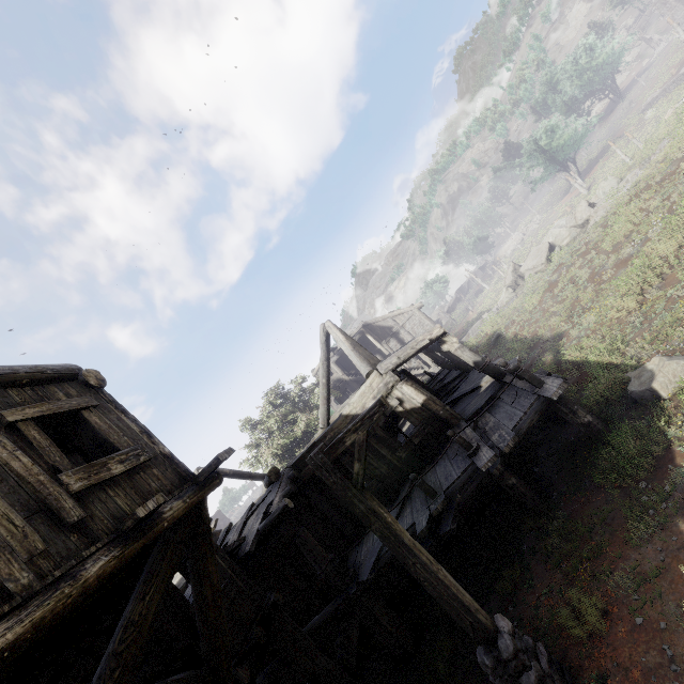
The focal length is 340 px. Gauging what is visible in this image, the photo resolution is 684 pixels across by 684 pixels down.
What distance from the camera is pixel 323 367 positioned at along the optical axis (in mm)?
14703

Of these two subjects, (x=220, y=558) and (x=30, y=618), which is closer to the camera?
(x=30, y=618)

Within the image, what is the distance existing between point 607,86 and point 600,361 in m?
82.0

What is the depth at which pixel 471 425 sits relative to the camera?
32.2ft

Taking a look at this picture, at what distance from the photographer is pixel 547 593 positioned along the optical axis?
20.3 feet

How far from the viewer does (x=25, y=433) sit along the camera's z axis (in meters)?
4.24

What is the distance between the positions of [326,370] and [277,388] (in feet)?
53.3

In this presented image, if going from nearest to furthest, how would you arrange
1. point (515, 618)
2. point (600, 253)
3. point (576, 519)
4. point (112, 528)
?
point (112, 528), point (515, 618), point (576, 519), point (600, 253)

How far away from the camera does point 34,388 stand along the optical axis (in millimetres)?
4977

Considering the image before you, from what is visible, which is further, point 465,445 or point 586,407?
point 586,407

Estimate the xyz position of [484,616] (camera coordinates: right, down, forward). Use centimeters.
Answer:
(205, 394, 492)

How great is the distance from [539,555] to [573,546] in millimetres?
930

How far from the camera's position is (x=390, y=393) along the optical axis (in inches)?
433

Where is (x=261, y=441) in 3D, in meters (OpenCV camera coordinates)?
(-6.41, 7.94, 27.17)

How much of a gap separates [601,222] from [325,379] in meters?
16.2

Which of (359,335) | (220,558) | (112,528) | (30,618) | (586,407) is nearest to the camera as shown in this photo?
(30,618)

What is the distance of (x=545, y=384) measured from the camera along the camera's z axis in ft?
26.3

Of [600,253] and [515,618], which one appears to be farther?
[600,253]

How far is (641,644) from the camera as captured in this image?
4.43 meters

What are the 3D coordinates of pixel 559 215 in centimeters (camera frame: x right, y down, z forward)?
(2802, -1632, 4406)

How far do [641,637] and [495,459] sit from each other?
3.44 meters

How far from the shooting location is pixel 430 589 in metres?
4.89

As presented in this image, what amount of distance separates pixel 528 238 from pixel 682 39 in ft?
85.7
